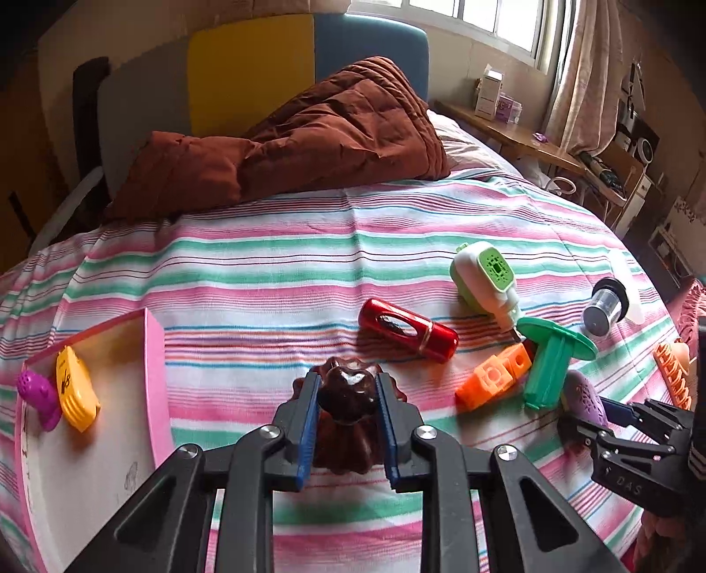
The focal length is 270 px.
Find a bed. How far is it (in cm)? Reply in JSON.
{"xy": [309, 247], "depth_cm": 24.8}
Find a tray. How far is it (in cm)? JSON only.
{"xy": [152, 375], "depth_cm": 13.4}
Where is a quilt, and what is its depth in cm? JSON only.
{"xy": [287, 146], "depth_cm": 26.9}
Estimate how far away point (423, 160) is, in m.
0.339
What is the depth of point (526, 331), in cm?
17.7
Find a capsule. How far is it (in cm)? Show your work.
Position in the image: (408, 329)
Edge pixels: (361, 308), (455, 350)
Apparent size = sqrt((455 - 361)^2 + (350 - 308)^2) = 103 px
Physical size: about 7.1 cm
Distance = focal length * physical size / apparent size = 270 * 7.1 / 103 = 18.6 cm
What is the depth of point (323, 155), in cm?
28.0
